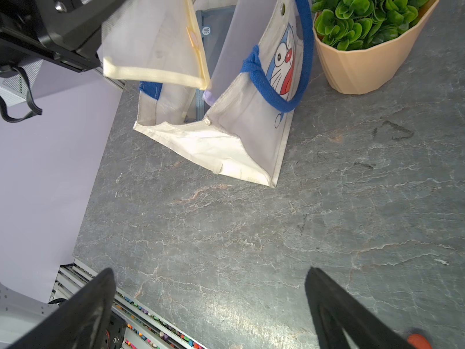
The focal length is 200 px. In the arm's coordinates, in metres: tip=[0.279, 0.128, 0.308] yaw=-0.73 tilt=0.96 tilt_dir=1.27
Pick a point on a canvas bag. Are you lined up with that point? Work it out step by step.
Canvas bag: at (236, 143)
Where the gripper would land if it went straight down: (300, 261)
Offset right in the image ≈ -0.037 m
Offset up in the image ≈ 0.142 m
Image right, in the arm's axes = (cos(yaw), sin(yaw)) = (cos(-0.73), sin(-0.73)) = (0.745, -0.667)
Image up, in the arm's axes = (-sin(yaw), cos(yaw)) = (0.667, 0.745)
Move = offset right × image right + offset up × image up = -0.037 × (0.745, -0.667) + 0.142 × (0.667, 0.745) = (0.067, 0.130) m
Target = tip + move = (0.279, 0.128) + (0.067, 0.130) = (0.346, 0.258) m
Distance to move = √(0.067² + 0.130²) = 0.146 m
Lined up (within 0.02 m)? 0.146 ≥ 0.02, so no
